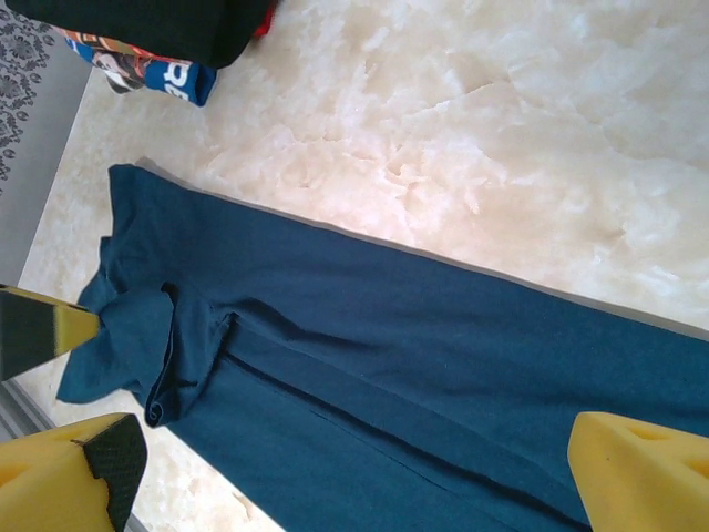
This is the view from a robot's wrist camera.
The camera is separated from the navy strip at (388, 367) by 29.8 cm.
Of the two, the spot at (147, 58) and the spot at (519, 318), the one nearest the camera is the spot at (519, 318).
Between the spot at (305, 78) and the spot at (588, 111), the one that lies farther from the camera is the spot at (305, 78).
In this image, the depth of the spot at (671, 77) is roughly 24.5 cm.
